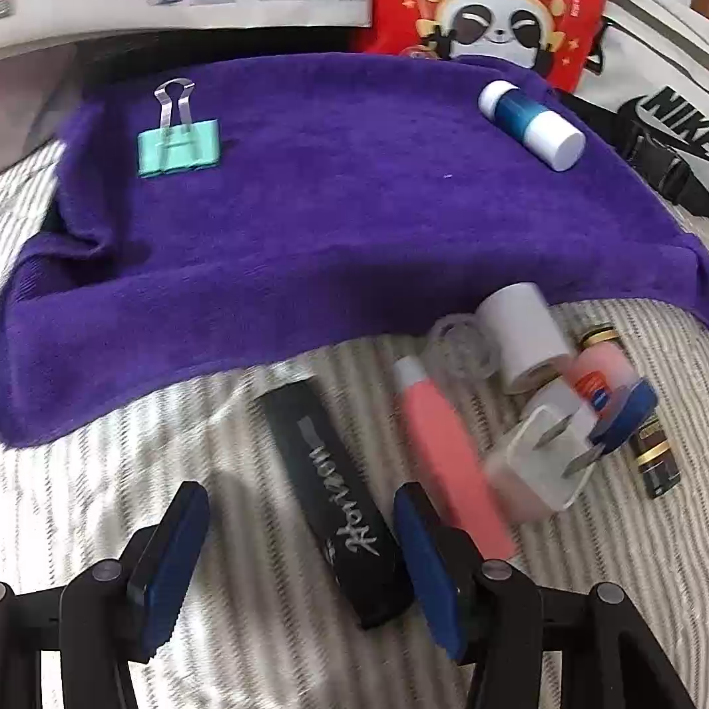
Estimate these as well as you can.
1. Would the black case make it through a 10 mm-wide passage? Answer in JSON.
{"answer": false}
2. Now find how far the purple towel at (308, 224) is from the black case at (338, 510). (Unit: mm) A rough figure will do. Answer in JSON.
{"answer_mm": 123}
3. Okay, the purple towel versus the black case: which one's closer to the camera? Answer in JSON.
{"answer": "black case"}
